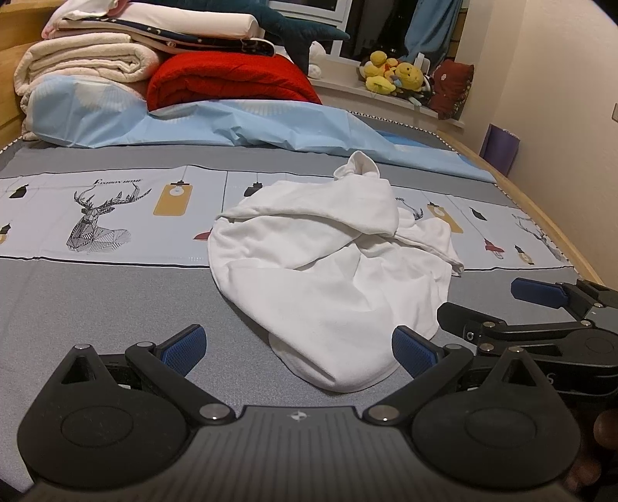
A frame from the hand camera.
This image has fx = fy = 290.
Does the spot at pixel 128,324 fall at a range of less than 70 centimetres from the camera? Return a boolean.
true
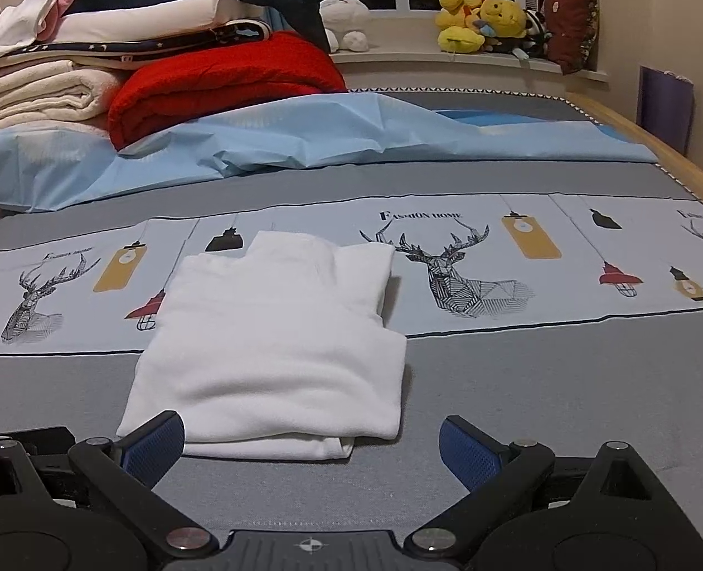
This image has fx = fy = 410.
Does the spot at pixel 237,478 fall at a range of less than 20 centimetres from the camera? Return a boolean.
false
